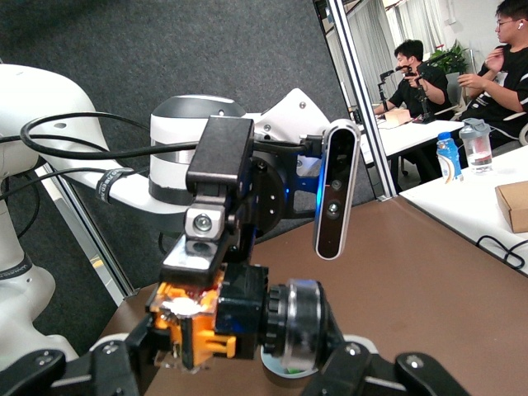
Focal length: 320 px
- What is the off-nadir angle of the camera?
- 75 deg
